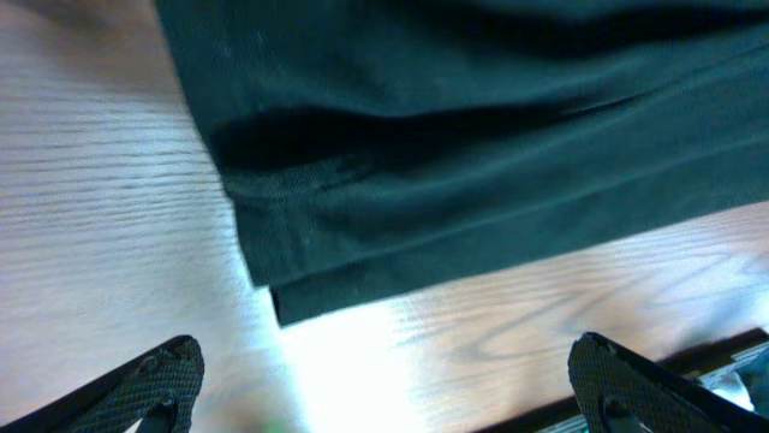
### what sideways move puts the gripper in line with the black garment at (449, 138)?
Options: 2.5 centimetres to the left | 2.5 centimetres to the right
2.5 centimetres to the right

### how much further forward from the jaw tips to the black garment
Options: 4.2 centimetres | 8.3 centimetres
8.3 centimetres

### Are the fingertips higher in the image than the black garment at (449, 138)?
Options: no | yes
no

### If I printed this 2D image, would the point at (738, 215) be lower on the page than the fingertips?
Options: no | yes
no

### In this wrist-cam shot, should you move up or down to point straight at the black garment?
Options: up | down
up

